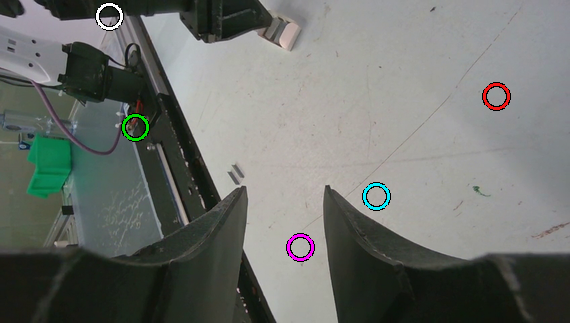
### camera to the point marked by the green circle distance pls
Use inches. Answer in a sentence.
From the viewpoint of this photo, the point marked by the green circle is 23 inches away.

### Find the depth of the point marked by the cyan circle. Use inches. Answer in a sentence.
As far as I can tell, the point marked by the cyan circle is 10 inches from the camera.

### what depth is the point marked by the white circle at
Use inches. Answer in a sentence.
The distance from the camera to the point marked by the white circle comes out to 9 inches.

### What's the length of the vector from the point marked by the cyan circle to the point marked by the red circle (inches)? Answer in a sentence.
Measured in 3D, the distance from the point marked by the cyan circle to the point marked by the red circle is 5 inches.

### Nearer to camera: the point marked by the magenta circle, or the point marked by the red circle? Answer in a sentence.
Comparing how far the point marked by the magenta circle and the point marked by the red circle are from the camera, the nearer is the point marked by the red circle.

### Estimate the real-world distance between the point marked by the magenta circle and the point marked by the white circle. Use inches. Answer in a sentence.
A string stretched from the point marked by the magenta circle to the point marked by the white circle would measure 11 inches.

